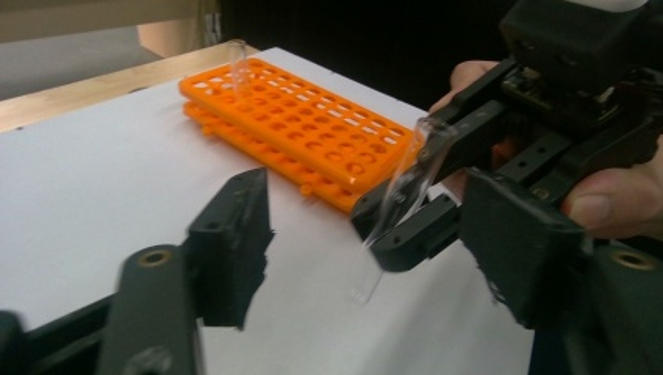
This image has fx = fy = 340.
the orange rack at pixel x=297, y=125 depth value: 13.3 in
pixel x=204, y=130 distance from lens: 14.4 in
Distance (pixel x=640, y=119, the orange rack at pixel x=297, y=125): 10.2 in
measured depth of pixel x=329, y=63: 50.0 in
closest between pixel x=513, y=67 and pixel x=169, y=158: pixel x=513, y=67
camera range to pixel x=640, y=119: 5.0 in
pixel x=460, y=303 depth: 10.7 in
